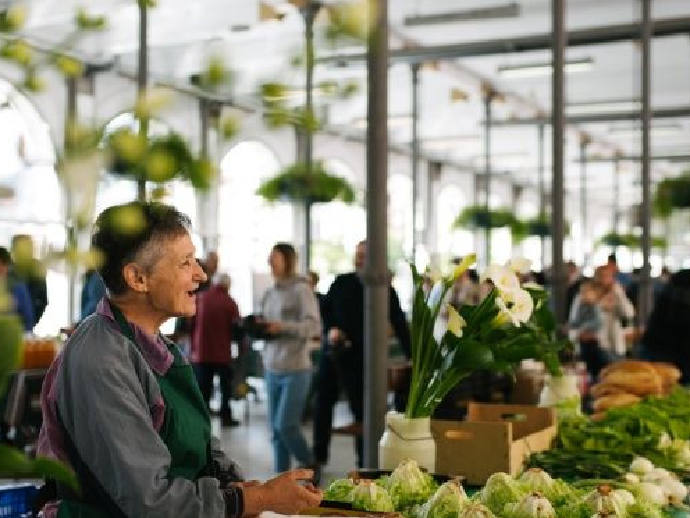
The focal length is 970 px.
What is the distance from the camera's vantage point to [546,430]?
3423 mm

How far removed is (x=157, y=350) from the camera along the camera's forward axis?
2180 mm

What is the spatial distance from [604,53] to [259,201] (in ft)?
19.4

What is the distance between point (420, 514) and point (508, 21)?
1119cm

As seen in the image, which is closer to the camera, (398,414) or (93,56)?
(398,414)

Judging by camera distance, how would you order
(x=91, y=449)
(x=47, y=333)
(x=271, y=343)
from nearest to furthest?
(x=91, y=449) < (x=271, y=343) < (x=47, y=333)

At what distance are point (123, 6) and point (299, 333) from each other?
557 cm

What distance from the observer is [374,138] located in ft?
12.2

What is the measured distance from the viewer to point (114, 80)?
13.4 meters

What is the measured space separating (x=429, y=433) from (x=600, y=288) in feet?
19.0

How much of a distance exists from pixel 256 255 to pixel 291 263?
33.0 feet

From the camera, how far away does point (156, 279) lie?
7.25 ft

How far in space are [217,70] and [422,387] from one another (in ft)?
7.41

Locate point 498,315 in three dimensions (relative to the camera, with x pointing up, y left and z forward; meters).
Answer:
(-0.18, -0.48, 3.01)

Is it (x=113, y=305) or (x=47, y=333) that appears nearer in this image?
(x=113, y=305)

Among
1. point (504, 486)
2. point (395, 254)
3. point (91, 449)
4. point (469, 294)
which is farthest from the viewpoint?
point (395, 254)

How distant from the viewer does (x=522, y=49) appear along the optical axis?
10286mm

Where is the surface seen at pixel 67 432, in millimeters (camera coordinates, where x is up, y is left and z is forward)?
(-369, 592, 2057)

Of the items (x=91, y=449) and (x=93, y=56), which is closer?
(x=91, y=449)

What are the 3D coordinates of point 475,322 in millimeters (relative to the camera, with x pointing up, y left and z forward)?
(-200, -411, 3062)

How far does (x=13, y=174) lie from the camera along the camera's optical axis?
0.96 m

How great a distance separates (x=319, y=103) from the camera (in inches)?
40.0

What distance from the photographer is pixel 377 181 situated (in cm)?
373
